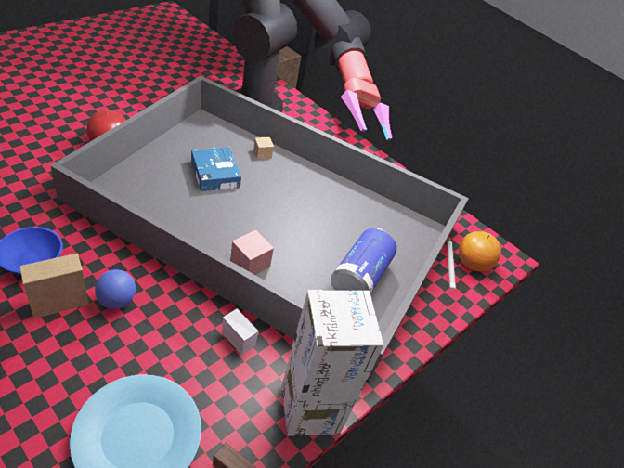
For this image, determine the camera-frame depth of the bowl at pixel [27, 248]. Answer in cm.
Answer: 81
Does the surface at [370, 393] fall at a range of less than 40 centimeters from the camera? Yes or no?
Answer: no
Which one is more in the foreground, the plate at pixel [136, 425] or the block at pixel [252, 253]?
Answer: plate
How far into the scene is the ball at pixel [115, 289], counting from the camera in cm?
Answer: 74
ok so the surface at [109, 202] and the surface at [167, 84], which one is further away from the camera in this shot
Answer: surface at [167, 84]
